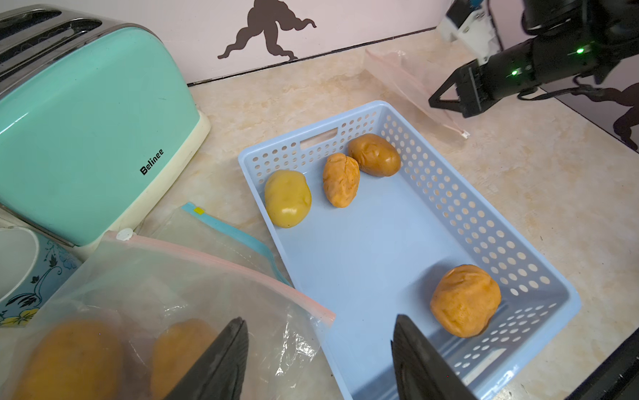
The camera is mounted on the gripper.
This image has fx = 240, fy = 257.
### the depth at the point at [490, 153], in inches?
~18.2 in

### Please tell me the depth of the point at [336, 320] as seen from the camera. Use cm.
~29.9 cm

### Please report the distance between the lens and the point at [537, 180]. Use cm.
~43.1 cm

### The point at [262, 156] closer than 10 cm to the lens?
no

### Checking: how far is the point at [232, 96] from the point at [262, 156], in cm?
~24.6 cm

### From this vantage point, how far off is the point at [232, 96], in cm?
~50.8 cm

